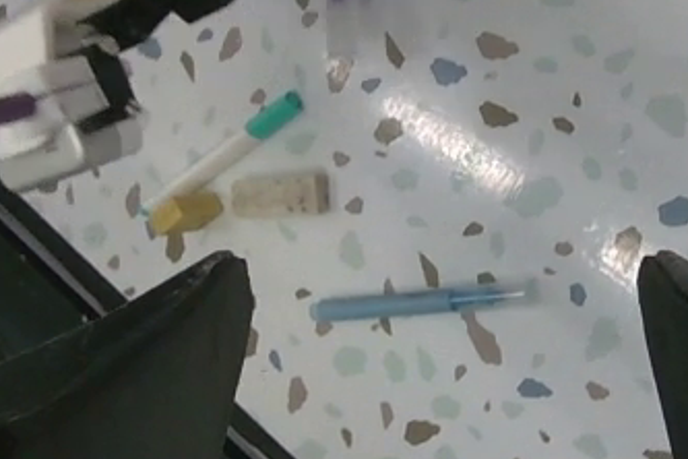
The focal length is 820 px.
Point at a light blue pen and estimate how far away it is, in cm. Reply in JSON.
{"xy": [463, 298], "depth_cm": 37.3}
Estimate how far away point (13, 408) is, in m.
0.076
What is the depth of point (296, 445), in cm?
42.9
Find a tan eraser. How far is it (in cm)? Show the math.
Location: (193, 211)
Opposite edges: (149, 221), (222, 206)
Size in the image = √((222 − 149)² + (221 − 206)²) = 75 px
True size ≈ 3.8 cm
Depth = focal length × true size ÷ size in the image = 820 × 3.8 ÷ 75 = 41.5 cm
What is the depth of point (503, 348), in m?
0.373
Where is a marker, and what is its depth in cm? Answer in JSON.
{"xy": [284, 108], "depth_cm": 41.3}
